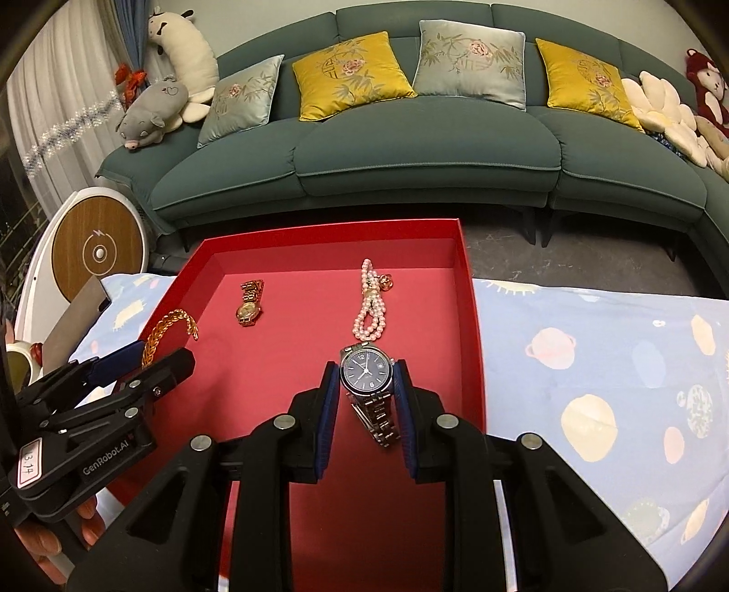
Relative to the camera, the silver watch located at column 368, row 373 sits at a depth of 113 mm.
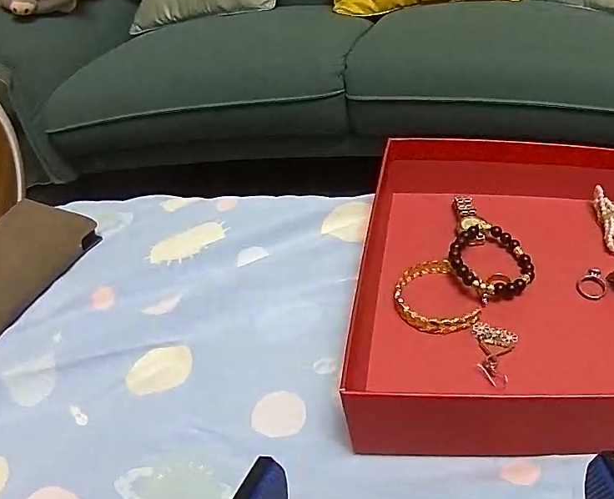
Relative to the camera, the green sofa located at column 520, row 81 sits at a depth of 772 mm.
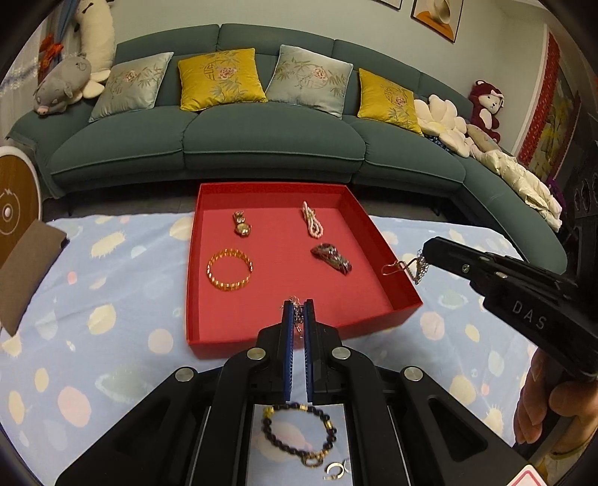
Relative to the camera, the green sofa located at column 262, row 138 sits at a depth of 736 mm.
